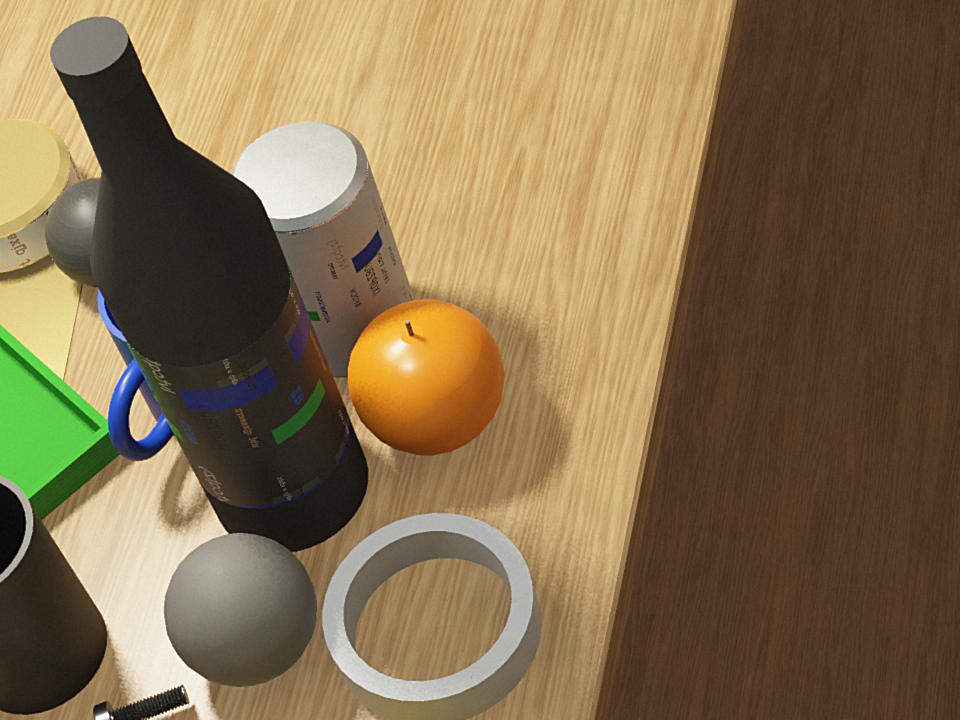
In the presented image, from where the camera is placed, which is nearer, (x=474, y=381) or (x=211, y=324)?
(x=211, y=324)

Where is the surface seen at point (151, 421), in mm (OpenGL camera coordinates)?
(-163, -31, -1084)

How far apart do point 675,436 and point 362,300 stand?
37.42 inches

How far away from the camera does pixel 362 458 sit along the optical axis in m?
1.032

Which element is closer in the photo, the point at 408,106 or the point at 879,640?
the point at 408,106

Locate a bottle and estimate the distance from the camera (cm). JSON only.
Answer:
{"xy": [210, 309], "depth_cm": 87.9}

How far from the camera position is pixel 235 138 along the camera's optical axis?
1.189 metres

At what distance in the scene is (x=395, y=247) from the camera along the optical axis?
1.047 metres

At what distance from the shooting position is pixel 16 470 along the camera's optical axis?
1076 mm

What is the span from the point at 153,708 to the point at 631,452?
24.8 cm

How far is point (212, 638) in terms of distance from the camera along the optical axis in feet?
3.075

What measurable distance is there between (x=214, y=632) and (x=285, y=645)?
0.032m

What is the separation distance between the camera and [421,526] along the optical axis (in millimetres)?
989

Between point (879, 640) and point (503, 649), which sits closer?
point (503, 649)

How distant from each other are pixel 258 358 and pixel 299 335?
1.08 inches

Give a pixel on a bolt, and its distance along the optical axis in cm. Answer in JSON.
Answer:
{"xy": [144, 706], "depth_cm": 97.3}

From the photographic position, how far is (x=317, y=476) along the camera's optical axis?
3.244 feet

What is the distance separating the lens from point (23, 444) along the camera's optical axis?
1.084 m

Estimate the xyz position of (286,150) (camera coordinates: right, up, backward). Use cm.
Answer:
(-8.9, 9.7, -100.7)
